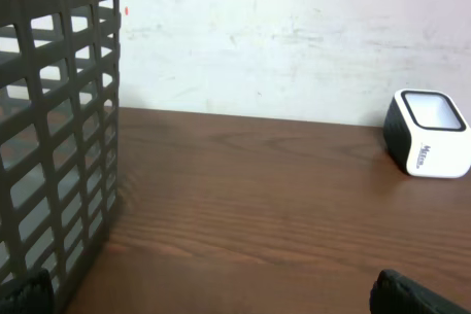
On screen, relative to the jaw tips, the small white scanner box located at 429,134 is higher.
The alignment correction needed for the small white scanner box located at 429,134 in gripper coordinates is 0.28 meters right and 0.08 meters down.
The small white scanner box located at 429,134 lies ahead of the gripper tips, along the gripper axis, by 0.33 meters.
